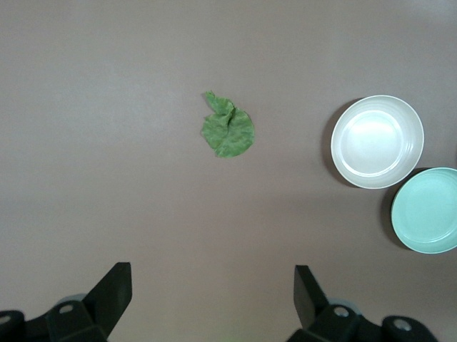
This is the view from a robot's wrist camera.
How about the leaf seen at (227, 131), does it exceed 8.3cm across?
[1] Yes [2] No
1
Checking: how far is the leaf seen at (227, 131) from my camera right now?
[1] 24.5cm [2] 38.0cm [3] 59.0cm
3
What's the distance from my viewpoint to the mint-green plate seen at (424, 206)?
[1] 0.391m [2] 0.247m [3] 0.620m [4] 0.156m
3
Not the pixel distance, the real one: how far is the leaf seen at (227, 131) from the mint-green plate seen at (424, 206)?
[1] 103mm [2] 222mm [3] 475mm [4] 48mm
3
